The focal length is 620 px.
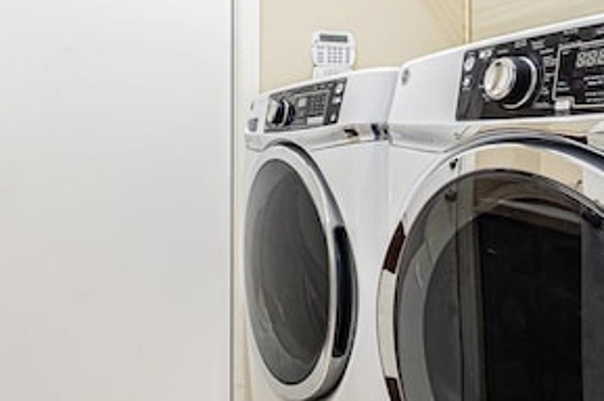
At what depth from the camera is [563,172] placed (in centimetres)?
68

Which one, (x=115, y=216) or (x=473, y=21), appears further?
(x=473, y=21)

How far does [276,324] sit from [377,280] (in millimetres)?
473

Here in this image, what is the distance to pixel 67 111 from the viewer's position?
1.65 meters

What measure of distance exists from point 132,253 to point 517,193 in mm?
1242

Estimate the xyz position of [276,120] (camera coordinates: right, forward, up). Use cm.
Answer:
(-6, 143, 19)

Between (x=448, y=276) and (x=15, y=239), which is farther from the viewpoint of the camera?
(x=15, y=239)

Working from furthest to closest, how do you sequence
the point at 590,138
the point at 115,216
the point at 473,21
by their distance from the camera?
the point at 473,21, the point at 115,216, the point at 590,138

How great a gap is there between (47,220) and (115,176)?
217mm

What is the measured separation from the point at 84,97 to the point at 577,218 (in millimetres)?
1362

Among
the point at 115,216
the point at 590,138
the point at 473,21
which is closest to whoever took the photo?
the point at 590,138

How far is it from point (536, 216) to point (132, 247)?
1258 millimetres

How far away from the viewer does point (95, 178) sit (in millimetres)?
1690

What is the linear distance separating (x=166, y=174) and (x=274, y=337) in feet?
1.96

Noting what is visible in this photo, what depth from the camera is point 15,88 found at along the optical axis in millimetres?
1592

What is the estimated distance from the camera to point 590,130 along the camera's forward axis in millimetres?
670

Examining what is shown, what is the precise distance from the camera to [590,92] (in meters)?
0.68

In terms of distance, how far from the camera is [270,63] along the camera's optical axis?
1.83m

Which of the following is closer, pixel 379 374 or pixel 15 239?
pixel 379 374

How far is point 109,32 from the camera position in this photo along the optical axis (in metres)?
1.69

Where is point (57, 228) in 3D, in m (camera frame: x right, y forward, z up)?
(-0.67, 1.66, -0.07)

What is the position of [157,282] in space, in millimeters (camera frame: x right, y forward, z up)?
(-421, 1777, -236)

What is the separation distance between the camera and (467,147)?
831 mm
